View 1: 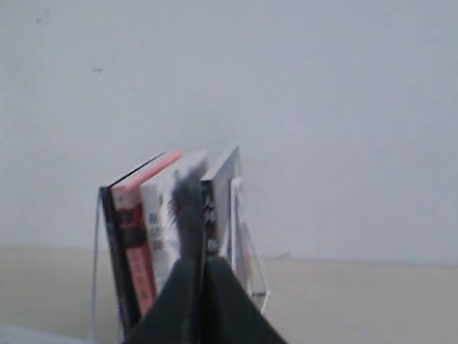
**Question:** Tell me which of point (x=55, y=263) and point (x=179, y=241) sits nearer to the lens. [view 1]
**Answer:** Point (x=179, y=241)

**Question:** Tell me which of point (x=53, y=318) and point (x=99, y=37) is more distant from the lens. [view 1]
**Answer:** Point (x=99, y=37)

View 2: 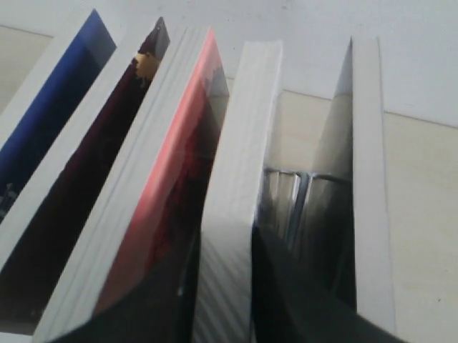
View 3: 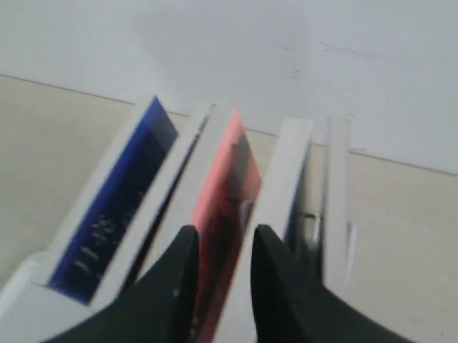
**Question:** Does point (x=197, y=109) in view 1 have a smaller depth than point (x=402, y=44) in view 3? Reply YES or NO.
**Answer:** NO

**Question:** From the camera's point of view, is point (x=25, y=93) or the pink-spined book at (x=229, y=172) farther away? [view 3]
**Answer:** Point (x=25, y=93)

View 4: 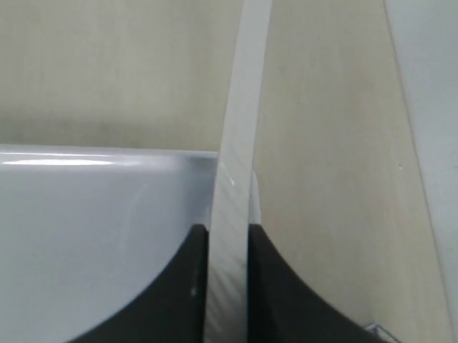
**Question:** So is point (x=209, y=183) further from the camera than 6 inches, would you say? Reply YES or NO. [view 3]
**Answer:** YES

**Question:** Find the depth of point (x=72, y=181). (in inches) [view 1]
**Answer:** About 34.0 inches

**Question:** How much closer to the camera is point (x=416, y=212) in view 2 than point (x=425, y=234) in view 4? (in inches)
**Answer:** 4.9 inches

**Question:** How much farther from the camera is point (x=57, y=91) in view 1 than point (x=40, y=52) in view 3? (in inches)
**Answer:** 9.4 inches

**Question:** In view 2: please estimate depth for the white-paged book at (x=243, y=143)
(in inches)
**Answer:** About 4.8 inches

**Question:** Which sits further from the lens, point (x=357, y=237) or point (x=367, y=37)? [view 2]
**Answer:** Point (x=367, y=37)

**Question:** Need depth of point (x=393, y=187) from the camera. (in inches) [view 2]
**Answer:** About 13.3 inches

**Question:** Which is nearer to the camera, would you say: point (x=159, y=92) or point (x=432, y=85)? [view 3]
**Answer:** Point (x=432, y=85)

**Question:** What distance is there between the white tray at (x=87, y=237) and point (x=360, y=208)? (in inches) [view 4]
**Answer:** About 11.7 inches

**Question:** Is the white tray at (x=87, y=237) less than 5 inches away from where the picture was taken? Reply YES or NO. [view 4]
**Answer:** NO

